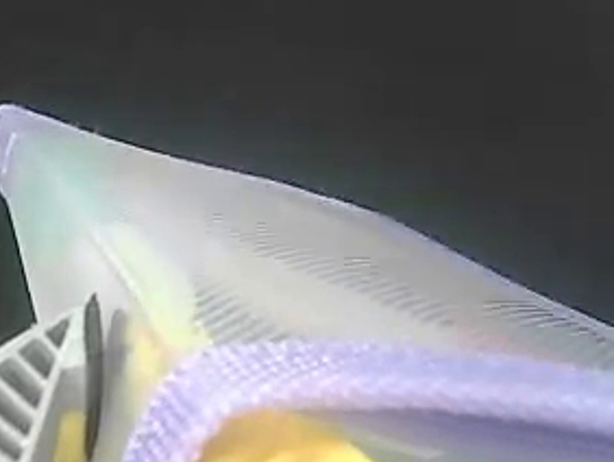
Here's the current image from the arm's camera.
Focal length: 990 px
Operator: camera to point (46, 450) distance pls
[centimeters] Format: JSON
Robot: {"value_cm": 11.2}
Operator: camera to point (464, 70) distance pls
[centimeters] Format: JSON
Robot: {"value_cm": 36.9}
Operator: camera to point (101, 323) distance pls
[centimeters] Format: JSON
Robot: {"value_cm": 14.8}
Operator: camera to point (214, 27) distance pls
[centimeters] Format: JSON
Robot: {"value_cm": 33.6}
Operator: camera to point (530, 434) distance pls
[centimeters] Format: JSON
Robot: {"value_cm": 12.7}
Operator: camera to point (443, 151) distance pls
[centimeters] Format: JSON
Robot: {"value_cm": 35.9}
